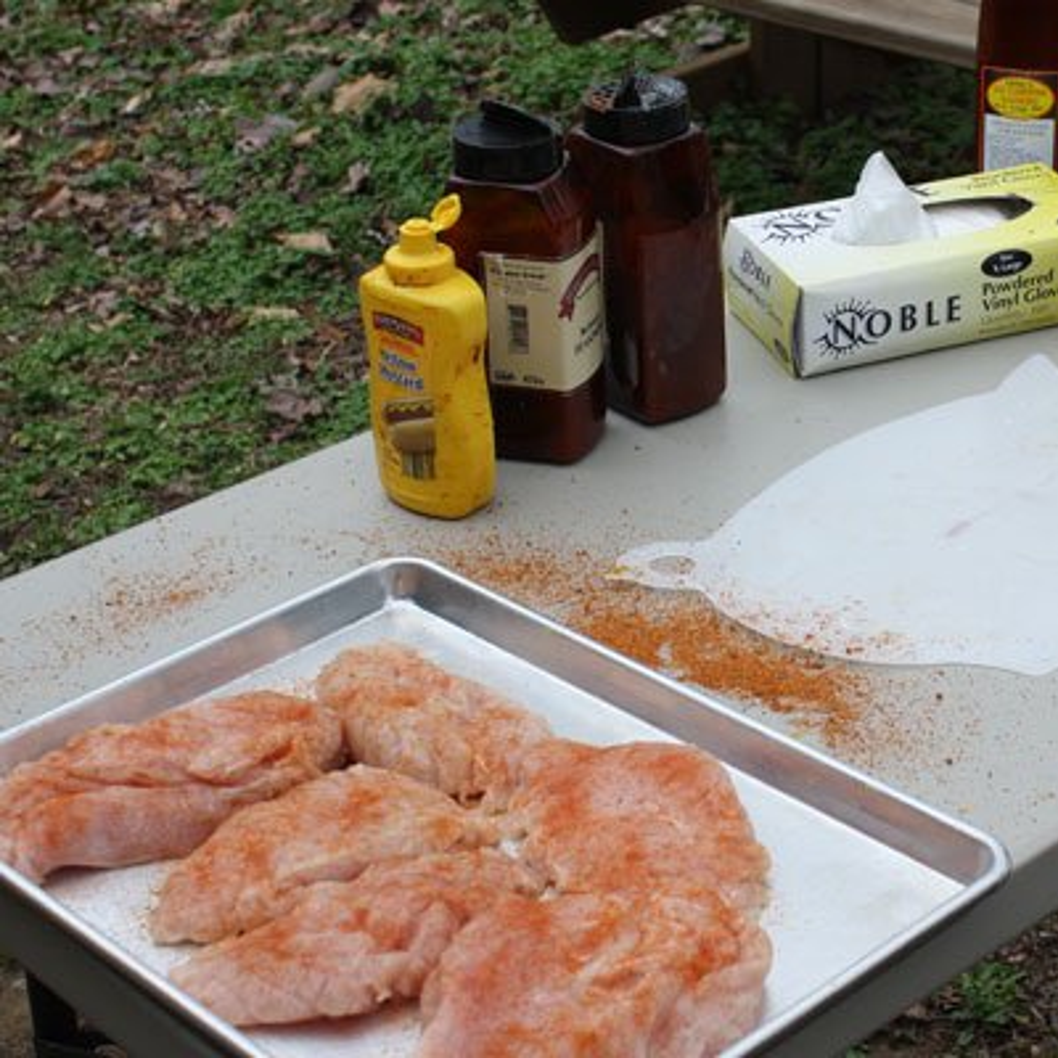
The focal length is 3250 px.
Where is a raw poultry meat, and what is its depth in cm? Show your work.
Location: (353, 940)
Edge pixels: (199, 1001), (532, 868)
Size in the image = sqrt((532 - 199)**2 + (1001 - 868)**2) = 359 px
True size ~ 16.1 cm
Distance = focal length * true size / size in the image = 3250 * 16.1 / 359 = 145.8 cm
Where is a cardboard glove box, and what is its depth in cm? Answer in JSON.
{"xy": [924, 276], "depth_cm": 200.6}
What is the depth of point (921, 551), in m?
1.81
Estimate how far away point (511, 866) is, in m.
1.52
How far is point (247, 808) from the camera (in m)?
1.56
